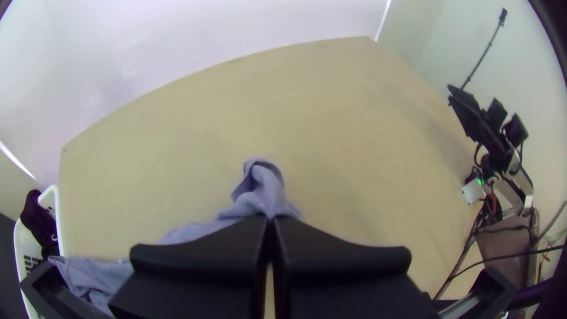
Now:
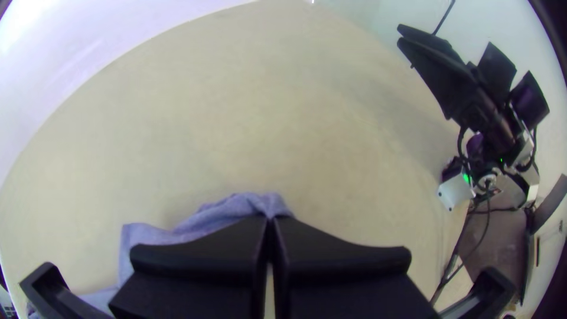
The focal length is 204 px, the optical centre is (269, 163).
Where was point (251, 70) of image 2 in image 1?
[359, 95]
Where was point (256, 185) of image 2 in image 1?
[371, 164]
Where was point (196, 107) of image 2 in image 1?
[331, 112]
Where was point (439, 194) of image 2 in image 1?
[462, 192]
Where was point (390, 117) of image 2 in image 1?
[436, 141]
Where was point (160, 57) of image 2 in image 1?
[291, 68]
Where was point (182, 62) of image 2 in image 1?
[310, 78]
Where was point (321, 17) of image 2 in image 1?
[392, 62]
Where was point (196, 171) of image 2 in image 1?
[338, 149]
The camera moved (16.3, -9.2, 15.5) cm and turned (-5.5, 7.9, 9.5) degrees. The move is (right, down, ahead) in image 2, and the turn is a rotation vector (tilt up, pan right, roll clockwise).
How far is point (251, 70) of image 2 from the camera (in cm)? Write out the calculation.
In image 1: (359, 95)
Lens distortion: too large to triangulate
Depth by eye ≈ 32.5 cm
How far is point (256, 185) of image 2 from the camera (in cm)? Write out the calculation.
In image 1: (371, 164)
Lens distortion: too large to triangulate
Depth by eye ≈ 24.1 cm
